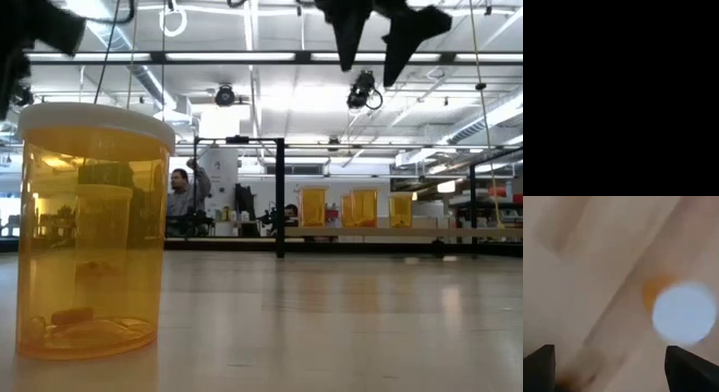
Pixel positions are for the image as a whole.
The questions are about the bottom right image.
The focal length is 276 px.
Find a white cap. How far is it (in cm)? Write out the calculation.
Position in the image: (684, 313)
Opposite edges: (659, 334), (710, 291)
Size in pixels = sqrt((710 - 659)**2 + (334 - 291)**2) = 67 px
Real size ~ 4.6 cm
Distance = focal length * real size / size in pixels = 276 * 4.6 / 67 = 18.9 cm
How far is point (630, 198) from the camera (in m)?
0.234
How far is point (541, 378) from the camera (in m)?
0.082
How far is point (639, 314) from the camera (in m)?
0.264
